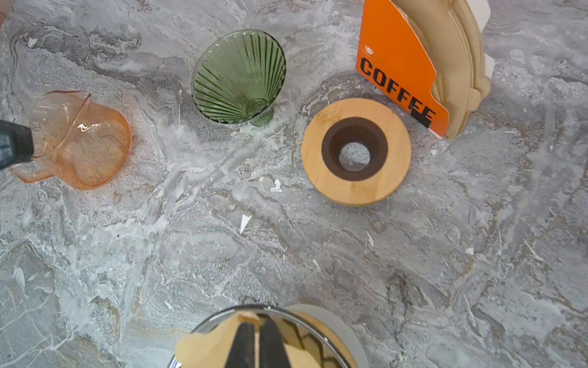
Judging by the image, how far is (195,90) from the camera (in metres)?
0.308

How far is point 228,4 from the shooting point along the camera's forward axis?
0.426 meters

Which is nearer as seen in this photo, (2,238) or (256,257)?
(256,257)

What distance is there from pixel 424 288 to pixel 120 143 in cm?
37.0

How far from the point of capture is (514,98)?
331mm

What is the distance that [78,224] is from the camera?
0.386 metres

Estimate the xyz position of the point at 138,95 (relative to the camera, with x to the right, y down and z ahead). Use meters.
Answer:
(-0.212, -0.113, 0.418)

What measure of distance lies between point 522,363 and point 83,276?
1.389 feet

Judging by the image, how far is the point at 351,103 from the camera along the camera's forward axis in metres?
0.330

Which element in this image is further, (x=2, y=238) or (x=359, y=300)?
(x=2, y=238)

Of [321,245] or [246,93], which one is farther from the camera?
[246,93]

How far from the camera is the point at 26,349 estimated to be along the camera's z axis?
0.360 m

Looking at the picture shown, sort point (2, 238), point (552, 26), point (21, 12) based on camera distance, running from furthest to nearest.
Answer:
point (21, 12) > point (2, 238) > point (552, 26)

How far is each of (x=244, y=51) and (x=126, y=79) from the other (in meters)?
0.210

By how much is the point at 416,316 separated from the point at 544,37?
10.92 inches

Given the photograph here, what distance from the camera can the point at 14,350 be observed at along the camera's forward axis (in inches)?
14.26

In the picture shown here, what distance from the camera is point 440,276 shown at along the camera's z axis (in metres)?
0.307

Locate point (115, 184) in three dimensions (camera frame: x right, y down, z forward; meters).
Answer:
(-0.223, -0.001, 0.390)

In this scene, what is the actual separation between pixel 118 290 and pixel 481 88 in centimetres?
40.6

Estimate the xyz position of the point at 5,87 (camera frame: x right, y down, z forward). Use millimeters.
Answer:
(-469, -147, 475)

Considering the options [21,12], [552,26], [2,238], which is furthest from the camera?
[21,12]

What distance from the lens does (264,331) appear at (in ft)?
0.294

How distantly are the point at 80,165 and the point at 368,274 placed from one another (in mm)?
368
